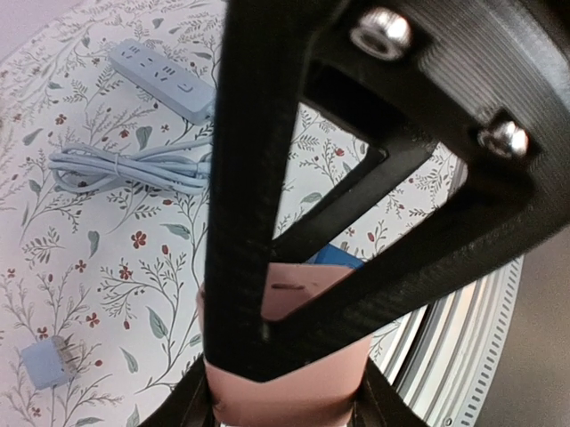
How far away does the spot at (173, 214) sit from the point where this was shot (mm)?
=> It's 292 millimetres away.
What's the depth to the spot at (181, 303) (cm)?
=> It's 26.3 centimetres away.
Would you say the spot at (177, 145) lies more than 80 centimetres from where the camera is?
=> No.
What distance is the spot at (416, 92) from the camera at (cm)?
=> The depth is 3.6 centimetres.
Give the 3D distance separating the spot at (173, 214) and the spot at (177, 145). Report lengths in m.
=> Just about 0.082 metres.
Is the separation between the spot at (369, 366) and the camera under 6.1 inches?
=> Yes.
